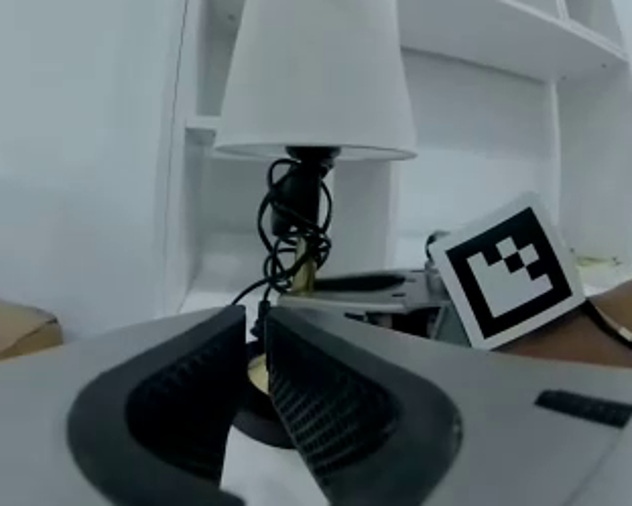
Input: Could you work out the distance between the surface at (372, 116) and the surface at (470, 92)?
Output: 60.9 centimetres
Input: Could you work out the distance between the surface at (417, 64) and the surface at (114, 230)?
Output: 69.6 centimetres
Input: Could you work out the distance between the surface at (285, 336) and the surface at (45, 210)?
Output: 61.1 centimetres
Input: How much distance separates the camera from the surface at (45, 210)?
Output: 45.0 centimetres
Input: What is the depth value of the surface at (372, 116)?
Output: 16.4 centimetres
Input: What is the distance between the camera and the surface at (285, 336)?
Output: 10.7 centimetres
